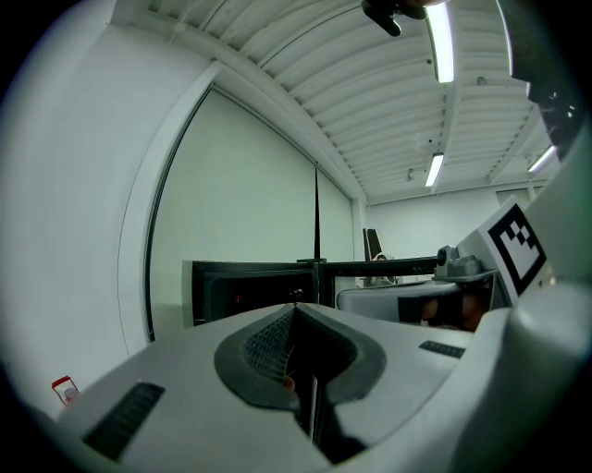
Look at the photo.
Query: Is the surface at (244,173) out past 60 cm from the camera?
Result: yes
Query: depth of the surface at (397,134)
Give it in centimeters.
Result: approximately 181.6 cm
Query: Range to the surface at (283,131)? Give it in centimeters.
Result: approximately 162.2 cm
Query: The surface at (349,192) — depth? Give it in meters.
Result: approximately 3.451 m
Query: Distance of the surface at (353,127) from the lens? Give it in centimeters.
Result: approximately 184.8 cm
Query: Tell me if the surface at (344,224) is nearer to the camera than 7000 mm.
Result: yes
